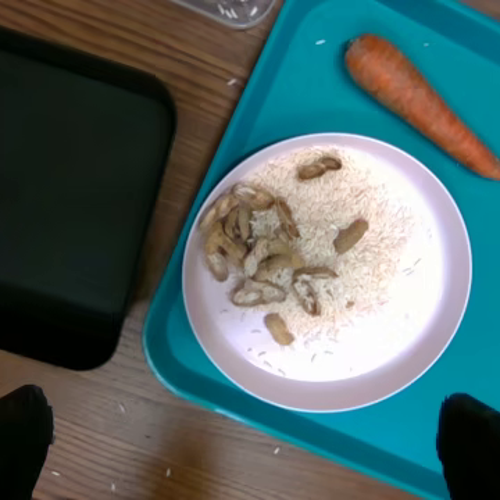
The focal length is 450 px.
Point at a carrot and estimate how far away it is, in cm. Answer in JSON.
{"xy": [385, 74], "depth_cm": 25.9}
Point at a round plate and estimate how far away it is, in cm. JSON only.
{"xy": [227, 325], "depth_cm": 31.3}
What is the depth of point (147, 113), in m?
0.288
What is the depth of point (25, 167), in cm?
29.4
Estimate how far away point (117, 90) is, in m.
0.285
